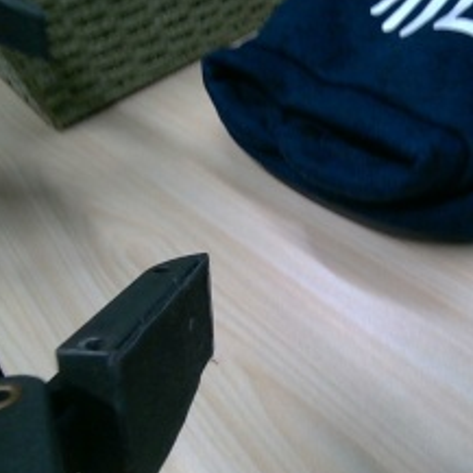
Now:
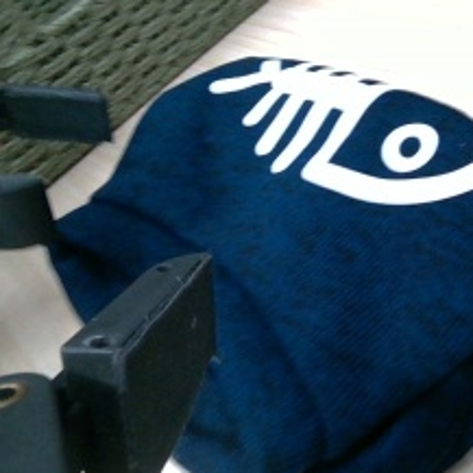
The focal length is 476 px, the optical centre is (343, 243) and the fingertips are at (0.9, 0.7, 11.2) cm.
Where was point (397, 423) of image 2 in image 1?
out of view
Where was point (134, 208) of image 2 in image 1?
[281, 50]
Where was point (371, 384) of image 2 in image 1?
out of view
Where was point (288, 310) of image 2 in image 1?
[429, 93]
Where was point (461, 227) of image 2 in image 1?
out of view
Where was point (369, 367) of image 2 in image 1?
out of view
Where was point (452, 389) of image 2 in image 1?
out of view
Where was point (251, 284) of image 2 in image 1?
[392, 87]
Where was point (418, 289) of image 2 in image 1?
out of view
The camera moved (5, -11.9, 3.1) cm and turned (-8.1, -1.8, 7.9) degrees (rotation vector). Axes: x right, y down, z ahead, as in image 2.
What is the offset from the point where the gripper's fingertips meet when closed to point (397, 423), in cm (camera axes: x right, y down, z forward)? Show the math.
Same point in image 1: out of view, so can't triangulate
Depth ≈ 14.2 cm
Right of the camera = (x - centre x) · depth / focal length = (397 - 343) · 14.2 / 476 = 1.6 cm
Down from the camera = (y - centre y) · depth / focal length = (423 - 243) · 14.2 / 476 = 5.4 cm
From the fingertips = (right, down, depth) - fingertips = (1.6, 5.4, 14.2) - (0.9, 0.7, 11.2) = (0.7, 4.7, 3.0) cm
Between the fingers? no
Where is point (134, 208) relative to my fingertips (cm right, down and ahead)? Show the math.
Same point in image 1: (281, 50)
Lens distortion: small
With the camera's turn undone = (281, 50) rotated by (8.1, 1.8, -7.9) degrees = (260, -22)
Disparity in y = -22 - 208 = -230 px
Pixels from centre = -22 - 243 = -265 px
Depth = (focal length · move down - pixels from centre · move ahead) / disparity = (476 · (-11.9) - (-265) · 3.1) / (-230) = (-5664.4 - (-821.5)) / (-230) = -4842.9 / (-230) = 21.1 cm
Right of the camera = (x - centre x) · depth / focal length = (134 - 343) · 21.1 / 476 = -9.3 cm
Down from the camera = (y - centre y) · depth / focal length = (208 - 243) · 21.1 / 476 = -1.6 cm
From the fingertips = (right, down, depth) - fingertips = (-9.3, -1.6, 21.1) - (0.9, 0.7, 11.2) = (-10.2, -2.3, 9.9) cm
Between the fingers? no
